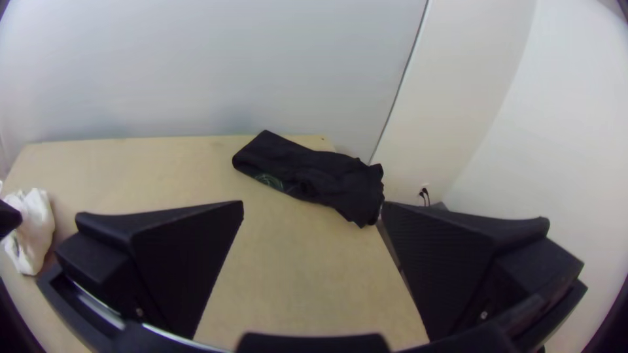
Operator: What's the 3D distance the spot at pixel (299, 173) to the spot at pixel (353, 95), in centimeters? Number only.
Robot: 37.1
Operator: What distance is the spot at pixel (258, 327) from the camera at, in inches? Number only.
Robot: 9.4
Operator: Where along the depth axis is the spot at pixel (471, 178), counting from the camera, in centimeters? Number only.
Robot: 125.4
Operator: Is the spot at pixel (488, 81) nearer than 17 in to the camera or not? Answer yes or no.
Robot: no
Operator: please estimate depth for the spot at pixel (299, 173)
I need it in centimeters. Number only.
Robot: 44.3
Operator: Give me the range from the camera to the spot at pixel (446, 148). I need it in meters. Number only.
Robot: 1.066
